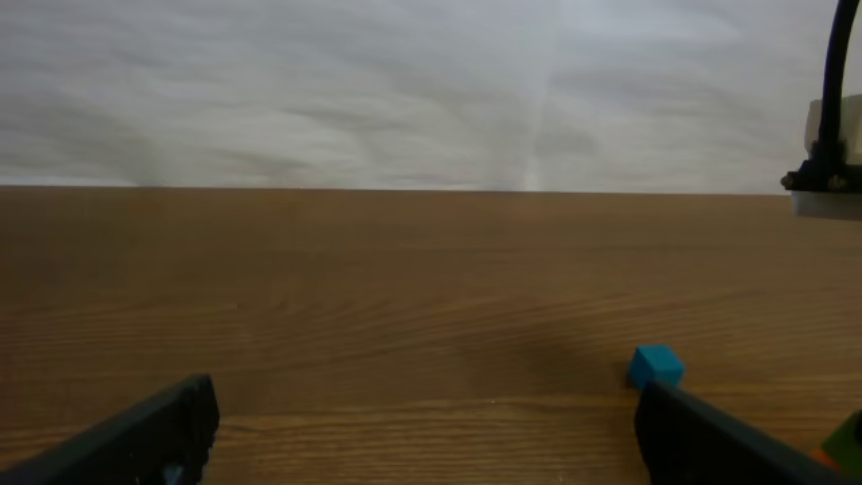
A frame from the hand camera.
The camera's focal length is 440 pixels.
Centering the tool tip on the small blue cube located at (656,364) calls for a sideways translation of 16 centimeters right.
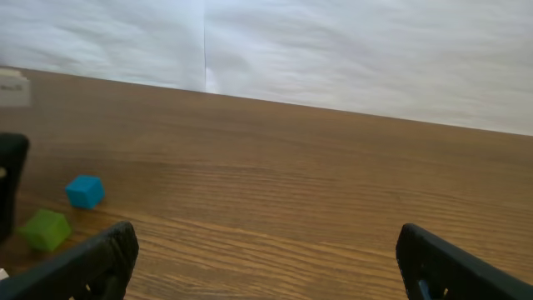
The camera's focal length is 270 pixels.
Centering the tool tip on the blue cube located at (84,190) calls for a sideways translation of 21 centimeters left.
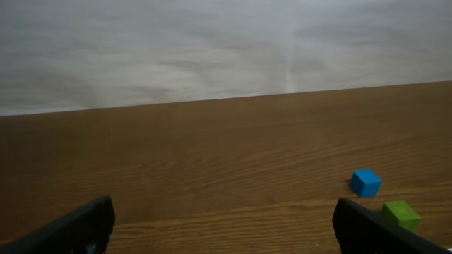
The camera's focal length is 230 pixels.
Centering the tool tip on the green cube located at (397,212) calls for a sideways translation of 20 centimeters right.
